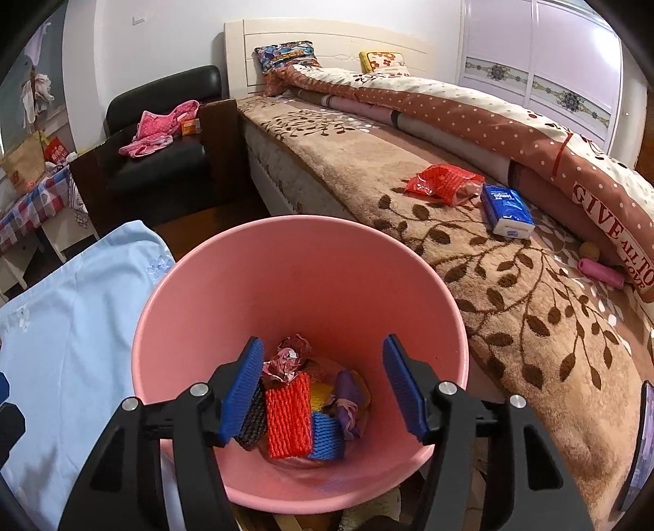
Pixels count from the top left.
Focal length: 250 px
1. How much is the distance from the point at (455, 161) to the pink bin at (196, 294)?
45.8 centimetres
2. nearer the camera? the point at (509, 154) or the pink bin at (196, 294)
The pink bin at (196, 294)
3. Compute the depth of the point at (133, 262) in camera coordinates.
21.4 centimetres
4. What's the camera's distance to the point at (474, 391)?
21.0 centimetres
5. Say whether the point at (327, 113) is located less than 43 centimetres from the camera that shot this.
Nope
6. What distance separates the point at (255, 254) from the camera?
22.3 centimetres
